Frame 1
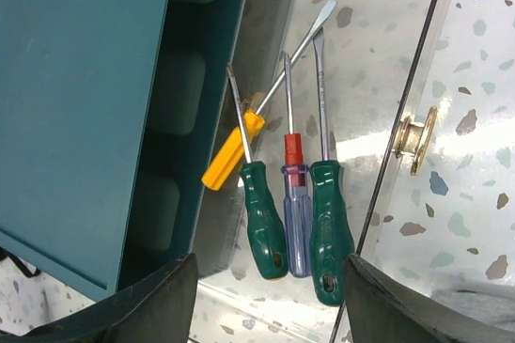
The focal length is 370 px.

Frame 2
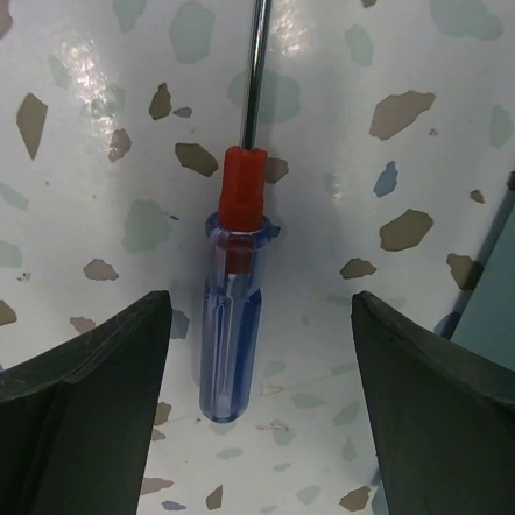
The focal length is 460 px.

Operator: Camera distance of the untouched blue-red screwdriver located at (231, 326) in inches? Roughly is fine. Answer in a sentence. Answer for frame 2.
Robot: The camera sees the untouched blue-red screwdriver located at (231, 326) at a depth of 6 inches.
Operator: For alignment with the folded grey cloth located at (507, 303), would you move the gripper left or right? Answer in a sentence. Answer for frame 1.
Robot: Aligning the TCP with the folded grey cloth located at (507, 303) requires a shift to the right.
